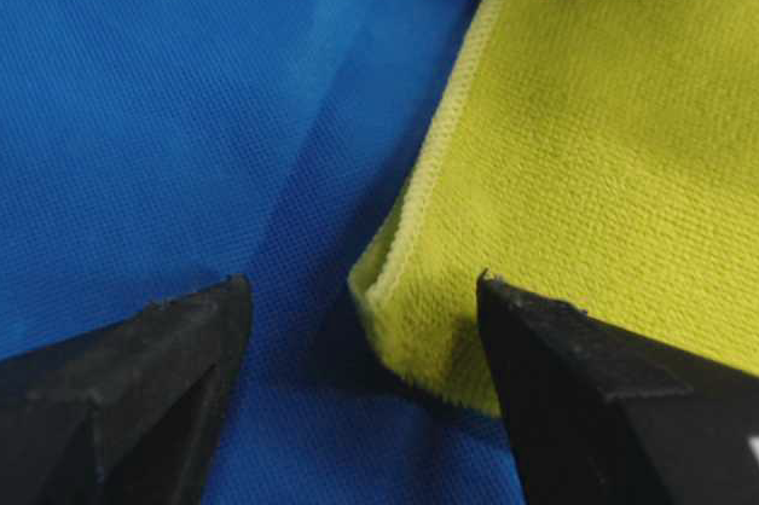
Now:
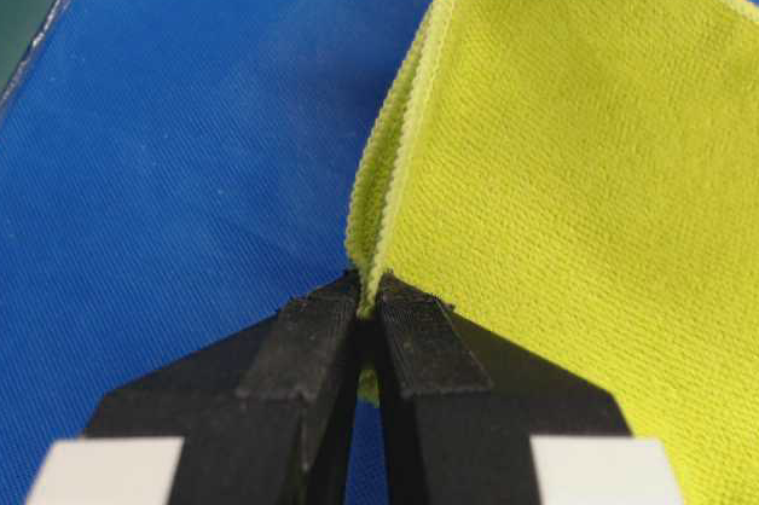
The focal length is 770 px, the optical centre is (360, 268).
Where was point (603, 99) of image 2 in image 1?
out of view
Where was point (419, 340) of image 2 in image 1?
on the gripper
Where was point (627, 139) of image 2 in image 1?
out of view
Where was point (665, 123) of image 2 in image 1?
out of view
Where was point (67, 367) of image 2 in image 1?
out of view
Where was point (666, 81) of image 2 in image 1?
out of view
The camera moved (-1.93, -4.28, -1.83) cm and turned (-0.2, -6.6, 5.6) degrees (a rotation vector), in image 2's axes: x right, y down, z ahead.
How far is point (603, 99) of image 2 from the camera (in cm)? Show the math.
Same point in image 1: out of view, so can't triangulate
Depth by eye ≈ 19.5 cm
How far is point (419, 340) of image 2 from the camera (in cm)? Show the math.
Same point in image 1: it moves with the camera, so can't triangulate
Depth by eye ≈ 10.5 cm
